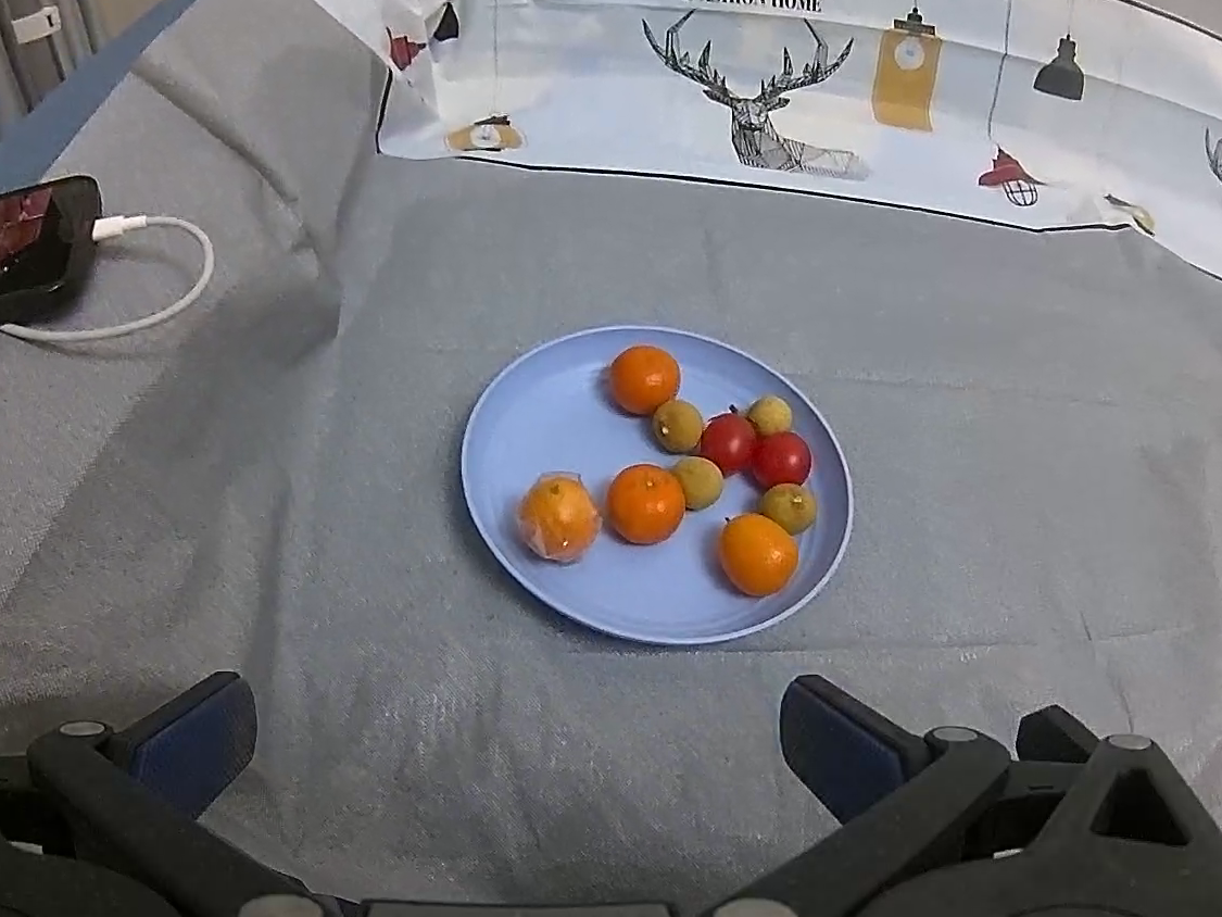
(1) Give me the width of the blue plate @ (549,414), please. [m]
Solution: Around 0.193 metres
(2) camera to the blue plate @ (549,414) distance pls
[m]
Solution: Around 0.423 metres
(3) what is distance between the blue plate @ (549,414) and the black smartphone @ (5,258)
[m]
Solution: Around 0.275 metres
